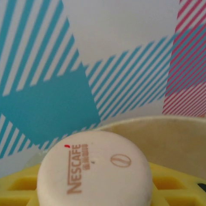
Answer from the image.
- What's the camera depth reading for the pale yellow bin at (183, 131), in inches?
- 6.1 inches.
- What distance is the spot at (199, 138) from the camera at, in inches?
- 6.1 inches.
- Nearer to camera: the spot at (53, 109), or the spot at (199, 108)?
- The spot at (53, 109).
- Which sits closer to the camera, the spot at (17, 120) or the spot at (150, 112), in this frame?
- The spot at (17, 120).
